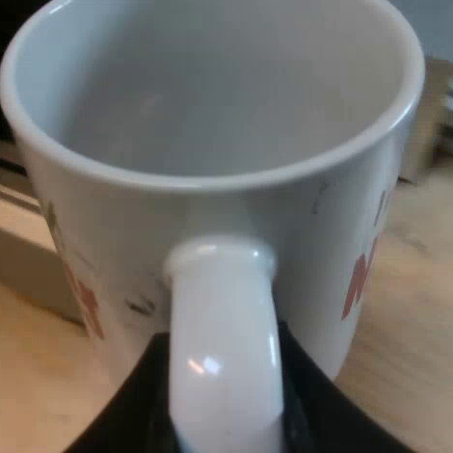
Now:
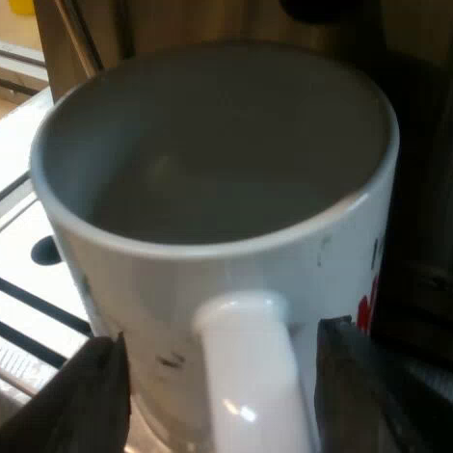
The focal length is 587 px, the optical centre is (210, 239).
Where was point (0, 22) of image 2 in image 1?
out of view
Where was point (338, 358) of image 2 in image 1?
on the gripper
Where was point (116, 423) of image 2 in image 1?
on the gripper
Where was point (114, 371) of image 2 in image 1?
on the gripper
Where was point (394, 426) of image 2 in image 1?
on the gripper
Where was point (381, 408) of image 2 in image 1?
on the gripper
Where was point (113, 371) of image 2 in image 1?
on the gripper
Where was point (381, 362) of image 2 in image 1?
on the gripper
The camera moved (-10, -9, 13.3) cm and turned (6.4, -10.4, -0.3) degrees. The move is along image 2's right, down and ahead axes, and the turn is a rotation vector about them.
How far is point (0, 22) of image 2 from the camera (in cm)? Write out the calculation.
Match in image 1: out of view, so can't triangulate
Depth by eye ≈ 55.7 cm
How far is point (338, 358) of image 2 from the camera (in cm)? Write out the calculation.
Match in image 1: it moves with the camera, so can't triangulate
Depth by eye ≈ 10.8 cm
